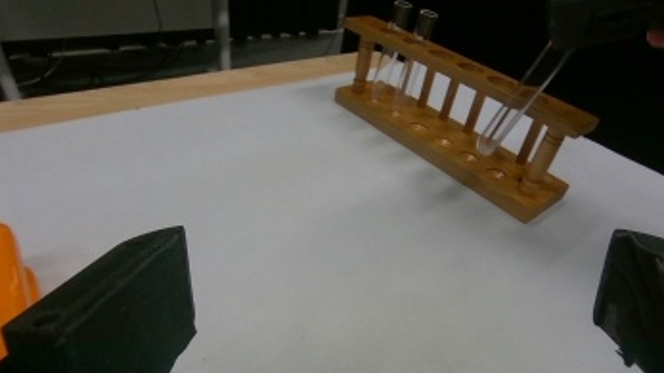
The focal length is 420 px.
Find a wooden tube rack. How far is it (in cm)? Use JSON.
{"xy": [508, 175], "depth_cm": 35.8}
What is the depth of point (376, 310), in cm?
24.4
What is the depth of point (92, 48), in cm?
181.6
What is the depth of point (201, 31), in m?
2.04
